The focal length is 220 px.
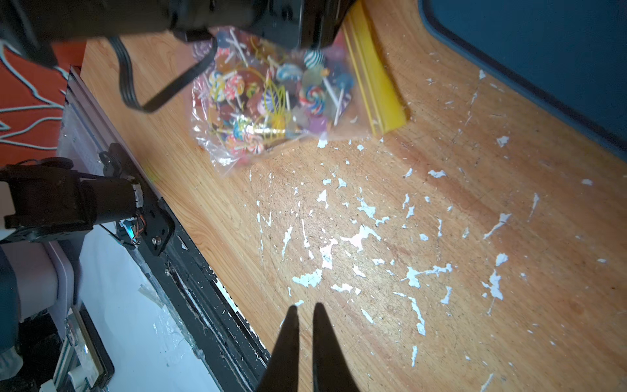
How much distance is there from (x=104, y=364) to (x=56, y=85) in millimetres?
563

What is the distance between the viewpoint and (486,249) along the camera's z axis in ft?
0.542

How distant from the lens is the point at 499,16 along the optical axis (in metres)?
0.149

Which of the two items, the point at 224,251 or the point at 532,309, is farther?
the point at 224,251

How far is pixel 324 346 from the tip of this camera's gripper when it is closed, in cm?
2.6

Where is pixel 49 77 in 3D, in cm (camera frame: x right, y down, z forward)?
(-51.3, -20.9, 43.5)

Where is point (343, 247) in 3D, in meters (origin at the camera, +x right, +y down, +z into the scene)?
(0.036, 0.052, 0.216)

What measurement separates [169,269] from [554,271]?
440mm

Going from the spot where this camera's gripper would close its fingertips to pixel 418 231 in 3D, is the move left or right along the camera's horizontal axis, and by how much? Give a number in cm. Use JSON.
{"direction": "right", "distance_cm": 9.4}

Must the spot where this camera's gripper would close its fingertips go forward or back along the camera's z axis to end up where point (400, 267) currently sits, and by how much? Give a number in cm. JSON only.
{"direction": "forward", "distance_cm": 9.9}

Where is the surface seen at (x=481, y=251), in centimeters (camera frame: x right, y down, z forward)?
(13.3, 4.3, 16.7)

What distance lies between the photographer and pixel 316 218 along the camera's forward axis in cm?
22.7

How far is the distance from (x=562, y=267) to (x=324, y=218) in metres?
0.174

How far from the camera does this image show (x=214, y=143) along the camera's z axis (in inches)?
11.00

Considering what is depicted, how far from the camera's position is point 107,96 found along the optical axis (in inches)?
15.42

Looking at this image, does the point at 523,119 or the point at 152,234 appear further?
the point at 152,234

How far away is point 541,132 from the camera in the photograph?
14.7cm

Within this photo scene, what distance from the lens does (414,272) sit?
18.9cm

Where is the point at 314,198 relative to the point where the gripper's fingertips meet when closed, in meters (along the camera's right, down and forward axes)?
(0.008, -0.043, 0.131)

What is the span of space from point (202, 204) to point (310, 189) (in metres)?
0.167

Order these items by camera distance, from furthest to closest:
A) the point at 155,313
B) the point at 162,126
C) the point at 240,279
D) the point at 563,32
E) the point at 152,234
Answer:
the point at 155,313 > the point at 152,234 > the point at 162,126 > the point at 240,279 > the point at 563,32

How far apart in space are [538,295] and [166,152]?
43.2cm

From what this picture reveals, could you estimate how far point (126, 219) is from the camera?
370mm

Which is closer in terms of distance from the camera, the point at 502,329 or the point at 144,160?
the point at 502,329

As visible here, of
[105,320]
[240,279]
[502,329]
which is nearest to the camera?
[502,329]

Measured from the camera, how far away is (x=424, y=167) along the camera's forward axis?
0.179 metres

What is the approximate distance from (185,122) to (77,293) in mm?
560
